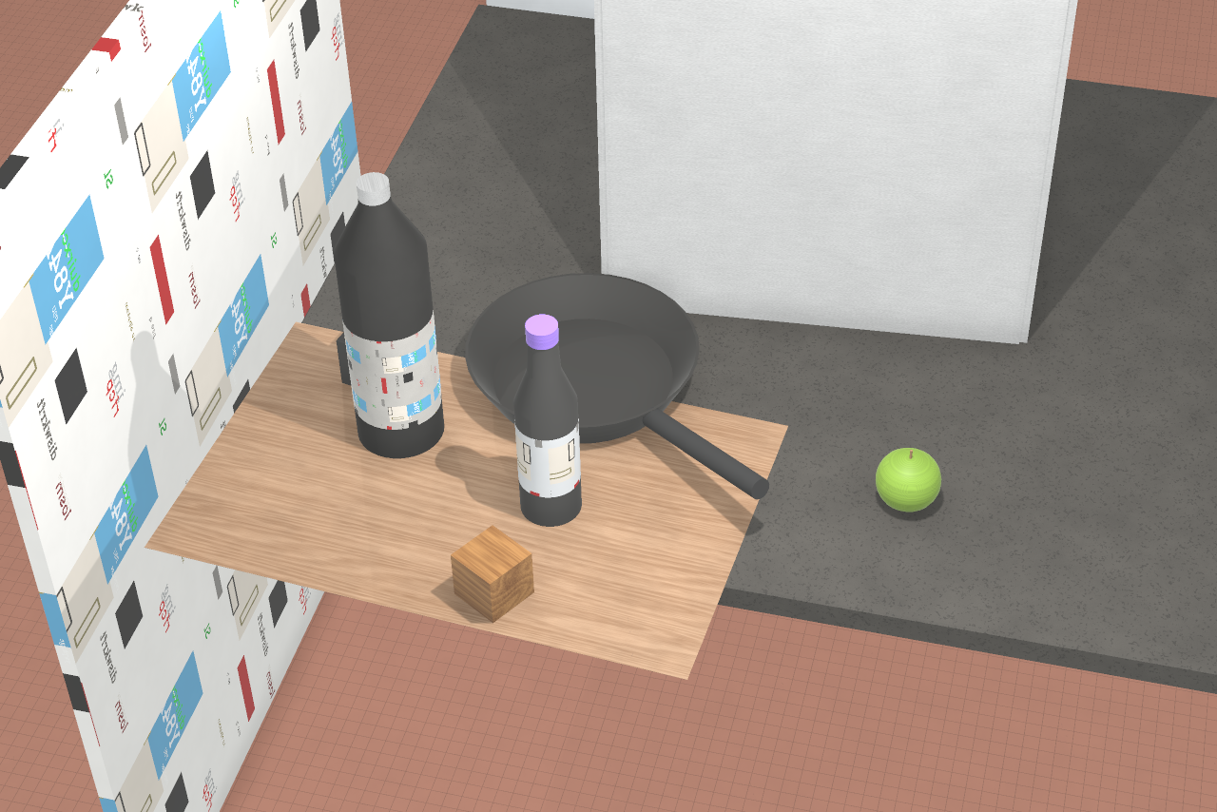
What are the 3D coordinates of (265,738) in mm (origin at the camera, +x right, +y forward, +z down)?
(-471, 2982, 457)

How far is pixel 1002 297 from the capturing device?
7.348 ft

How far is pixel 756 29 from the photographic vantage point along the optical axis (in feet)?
6.797

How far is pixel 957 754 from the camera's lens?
2939 millimetres

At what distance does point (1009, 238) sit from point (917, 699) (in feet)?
3.297

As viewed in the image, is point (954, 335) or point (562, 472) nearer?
point (562, 472)

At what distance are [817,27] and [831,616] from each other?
557 millimetres

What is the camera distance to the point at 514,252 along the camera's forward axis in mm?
2408

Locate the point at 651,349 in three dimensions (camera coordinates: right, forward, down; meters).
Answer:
(0.045, 2.277, -0.059)

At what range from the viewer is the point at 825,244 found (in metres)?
2.232

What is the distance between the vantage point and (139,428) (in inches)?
96.04

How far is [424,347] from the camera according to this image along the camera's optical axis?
2.093 meters

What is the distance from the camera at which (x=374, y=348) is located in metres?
2.071

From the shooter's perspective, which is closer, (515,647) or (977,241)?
(977,241)

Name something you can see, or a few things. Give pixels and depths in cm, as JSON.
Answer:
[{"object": "pan", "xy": [604, 360], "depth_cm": 226.5}, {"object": "bottle", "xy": [389, 325], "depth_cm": 205.1}]

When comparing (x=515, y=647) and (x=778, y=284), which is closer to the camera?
(x=778, y=284)

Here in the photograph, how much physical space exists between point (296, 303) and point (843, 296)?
0.890 metres

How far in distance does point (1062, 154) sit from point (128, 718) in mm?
1274
